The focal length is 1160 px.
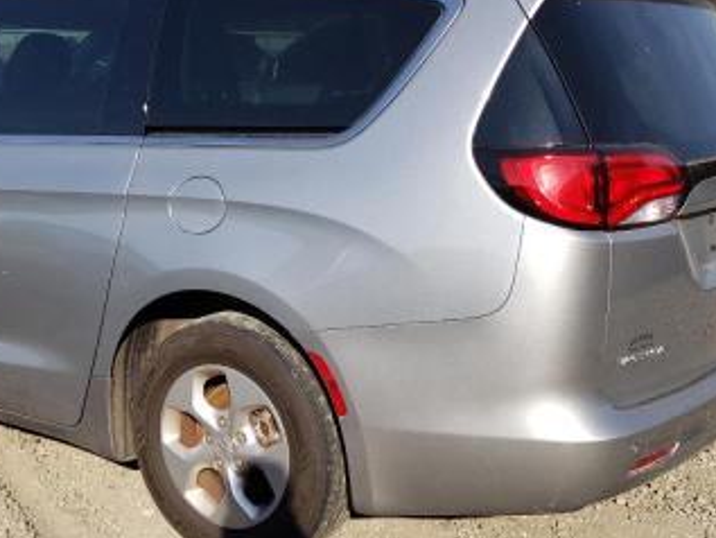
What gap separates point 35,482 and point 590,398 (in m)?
2.17

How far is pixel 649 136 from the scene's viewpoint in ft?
10.5

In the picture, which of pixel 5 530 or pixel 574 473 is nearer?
pixel 574 473

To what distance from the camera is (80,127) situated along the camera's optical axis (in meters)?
3.81

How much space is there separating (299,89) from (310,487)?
1165 millimetres

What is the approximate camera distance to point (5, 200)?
386 centimetres

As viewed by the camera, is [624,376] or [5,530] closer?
[624,376]

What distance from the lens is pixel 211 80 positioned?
3.61m

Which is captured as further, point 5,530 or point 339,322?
point 5,530

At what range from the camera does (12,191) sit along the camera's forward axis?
12.6 feet

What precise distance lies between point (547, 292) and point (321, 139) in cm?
79

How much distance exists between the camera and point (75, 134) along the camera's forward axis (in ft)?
12.5

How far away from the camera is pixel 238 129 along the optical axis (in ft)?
11.5

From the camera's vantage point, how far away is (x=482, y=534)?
3.94 m

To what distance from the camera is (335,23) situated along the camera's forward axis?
3.43 metres

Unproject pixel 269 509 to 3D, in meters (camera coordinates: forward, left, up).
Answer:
(3.49, 0.27, -0.73)

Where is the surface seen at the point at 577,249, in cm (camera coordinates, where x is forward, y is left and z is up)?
(300, -56, 5)

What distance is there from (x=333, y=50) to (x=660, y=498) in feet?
6.83

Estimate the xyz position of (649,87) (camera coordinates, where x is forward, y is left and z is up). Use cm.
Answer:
(333, -82, 51)

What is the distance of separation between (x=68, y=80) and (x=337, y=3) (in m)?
1.04

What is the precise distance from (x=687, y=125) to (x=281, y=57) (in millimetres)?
1197
